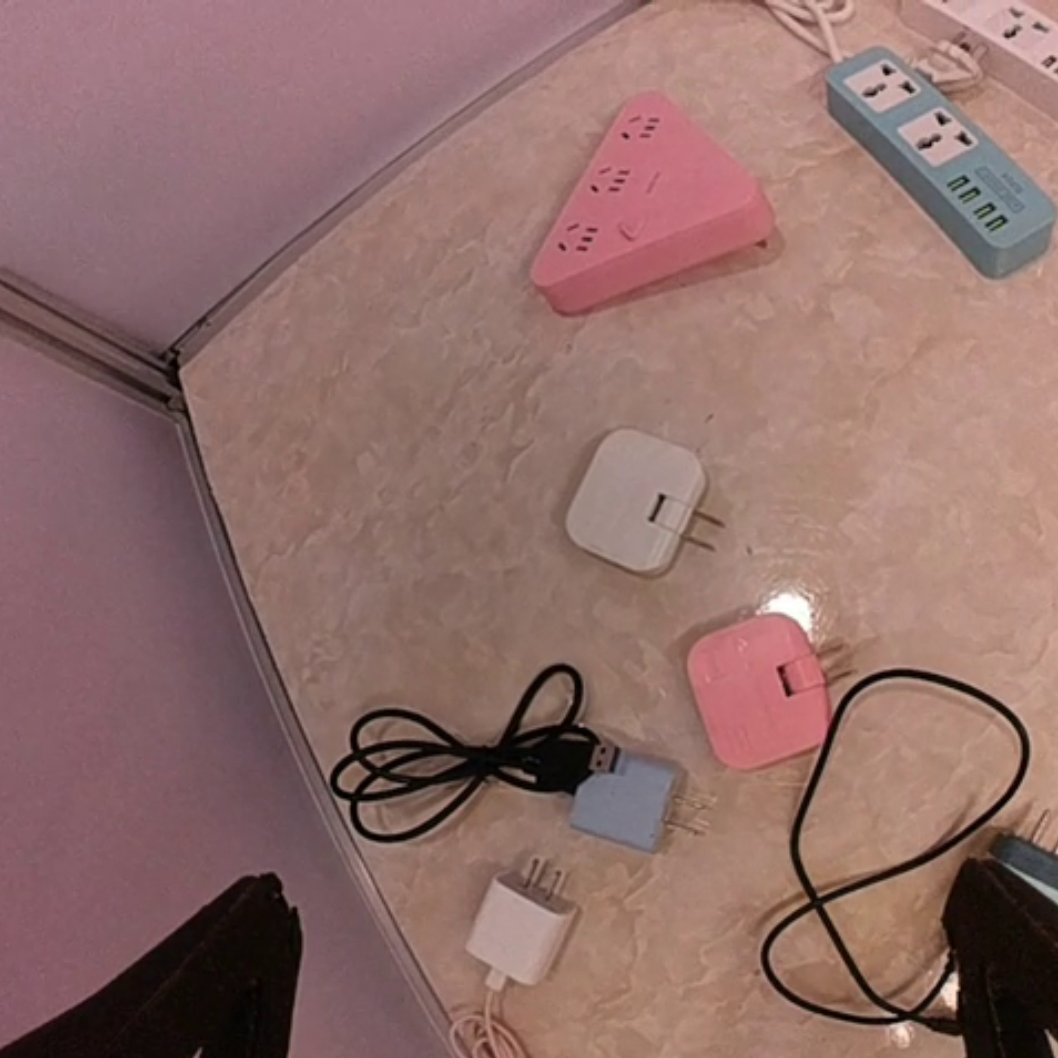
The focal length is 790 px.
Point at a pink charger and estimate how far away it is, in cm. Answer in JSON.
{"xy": [755, 670], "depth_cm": 34.7}
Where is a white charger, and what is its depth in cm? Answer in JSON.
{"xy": [633, 511], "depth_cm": 38.4}
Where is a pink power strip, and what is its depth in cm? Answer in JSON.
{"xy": [662, 200], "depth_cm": 39.1}
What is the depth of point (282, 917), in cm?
9.3
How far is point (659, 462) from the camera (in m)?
0.39
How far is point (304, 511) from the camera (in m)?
0.47
